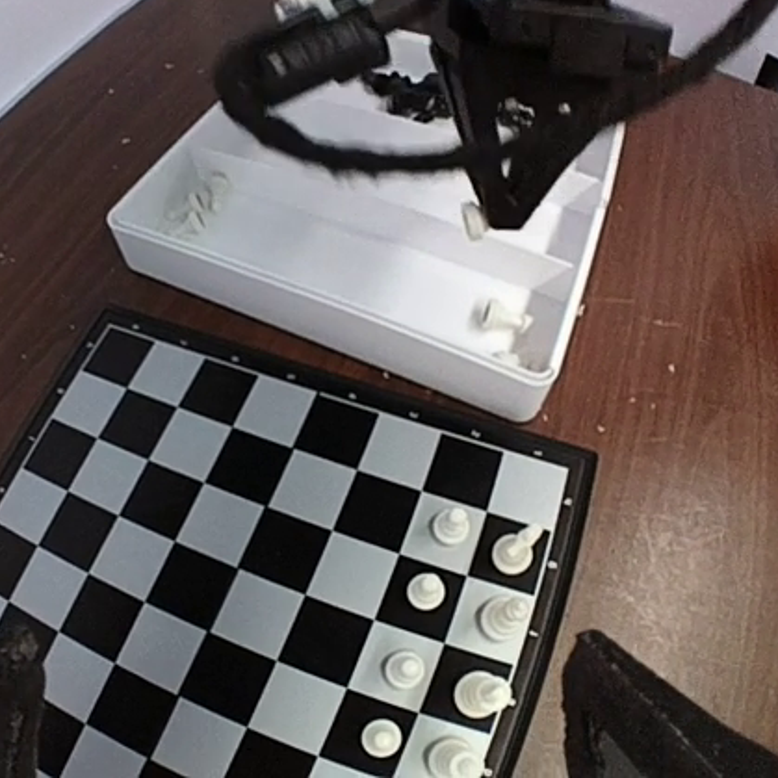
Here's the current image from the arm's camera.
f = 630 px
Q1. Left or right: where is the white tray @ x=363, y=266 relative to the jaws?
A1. right

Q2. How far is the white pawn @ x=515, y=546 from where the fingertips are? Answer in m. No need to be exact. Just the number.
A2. 0.17

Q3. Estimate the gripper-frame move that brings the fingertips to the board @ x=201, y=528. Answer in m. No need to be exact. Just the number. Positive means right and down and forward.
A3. [-0.05, 0.10, 0.15]

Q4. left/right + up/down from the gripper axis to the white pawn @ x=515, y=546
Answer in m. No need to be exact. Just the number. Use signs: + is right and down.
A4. [0.09, 0.08]

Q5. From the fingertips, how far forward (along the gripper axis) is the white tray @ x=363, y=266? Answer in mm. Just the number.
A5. 293

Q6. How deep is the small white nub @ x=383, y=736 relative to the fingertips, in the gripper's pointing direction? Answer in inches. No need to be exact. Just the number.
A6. 3

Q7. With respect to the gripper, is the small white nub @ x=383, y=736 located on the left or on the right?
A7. right

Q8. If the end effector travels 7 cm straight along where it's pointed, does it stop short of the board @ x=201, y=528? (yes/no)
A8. yes

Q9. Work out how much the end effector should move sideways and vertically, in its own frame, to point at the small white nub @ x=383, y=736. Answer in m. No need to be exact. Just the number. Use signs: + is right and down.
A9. [0.03, 0.14]

